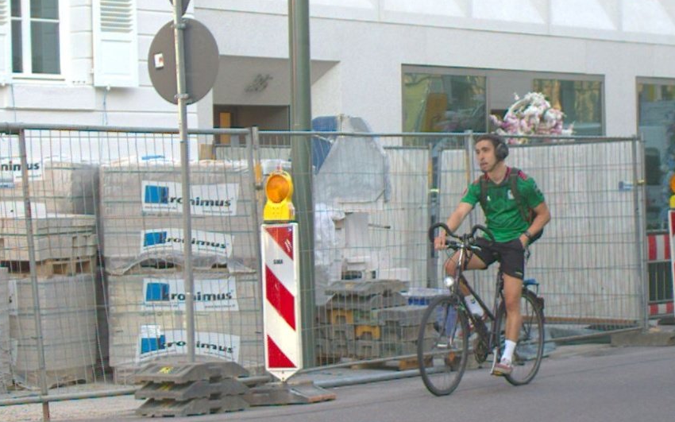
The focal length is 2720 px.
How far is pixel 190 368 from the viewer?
18.4m

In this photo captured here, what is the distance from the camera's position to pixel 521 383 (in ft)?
66.1

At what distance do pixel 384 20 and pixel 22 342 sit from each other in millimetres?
15360

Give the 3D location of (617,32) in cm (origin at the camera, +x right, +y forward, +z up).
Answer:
(421, 4123, 266)

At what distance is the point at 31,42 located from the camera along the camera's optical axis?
2743 centimetres

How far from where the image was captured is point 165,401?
1965 centimetres

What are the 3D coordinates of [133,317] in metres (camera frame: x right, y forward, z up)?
(-1.62, 21.62, -0.84)

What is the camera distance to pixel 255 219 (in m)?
21.4

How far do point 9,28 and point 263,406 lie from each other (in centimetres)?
929

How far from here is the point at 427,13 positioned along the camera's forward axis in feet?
118

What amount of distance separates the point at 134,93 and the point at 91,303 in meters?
8.36

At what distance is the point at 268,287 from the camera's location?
21319 mm

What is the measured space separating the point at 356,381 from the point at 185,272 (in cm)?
158

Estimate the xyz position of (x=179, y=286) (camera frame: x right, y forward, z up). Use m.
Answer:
(-1.24, 21.29, -0.59)

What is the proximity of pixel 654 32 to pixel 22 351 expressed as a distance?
23.6 metres

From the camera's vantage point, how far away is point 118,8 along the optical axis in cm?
2888

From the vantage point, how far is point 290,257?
19116mm
